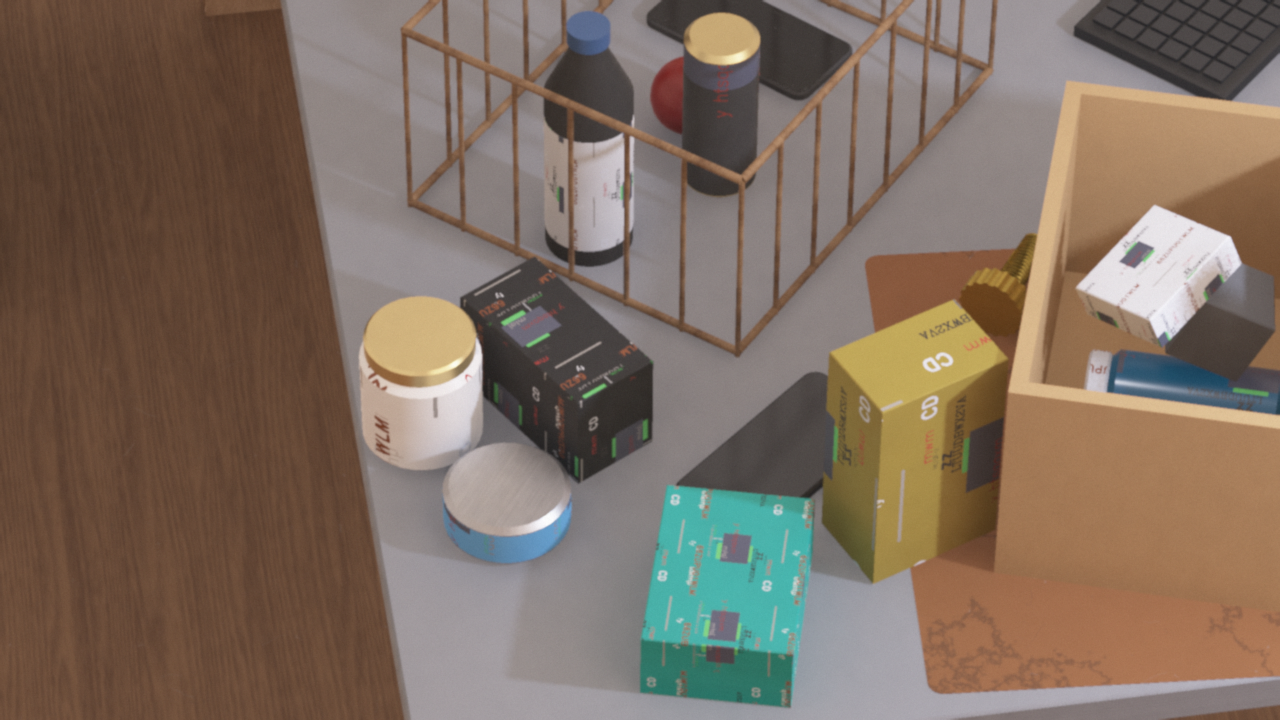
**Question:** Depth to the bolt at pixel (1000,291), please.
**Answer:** 3.53 m

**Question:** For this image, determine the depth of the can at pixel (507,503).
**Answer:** 3.40 m

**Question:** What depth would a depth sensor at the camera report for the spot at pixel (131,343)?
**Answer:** 4.66 m

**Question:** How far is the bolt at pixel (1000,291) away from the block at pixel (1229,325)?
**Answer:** 0.19 m

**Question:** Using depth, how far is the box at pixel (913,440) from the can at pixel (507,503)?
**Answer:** 0.28 m

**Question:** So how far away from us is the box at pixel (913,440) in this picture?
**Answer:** 3.32 m

